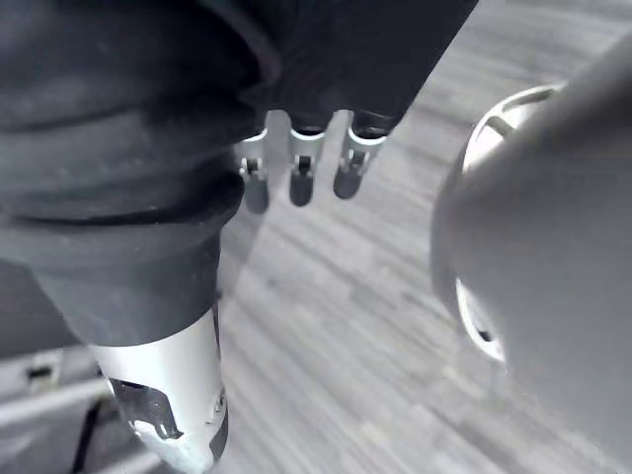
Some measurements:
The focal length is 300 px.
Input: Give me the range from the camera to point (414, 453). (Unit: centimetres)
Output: Its depth is about 63.5 cm.
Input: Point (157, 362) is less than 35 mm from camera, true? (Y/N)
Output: N.
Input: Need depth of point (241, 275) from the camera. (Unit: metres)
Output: I'd say 0.933 m.
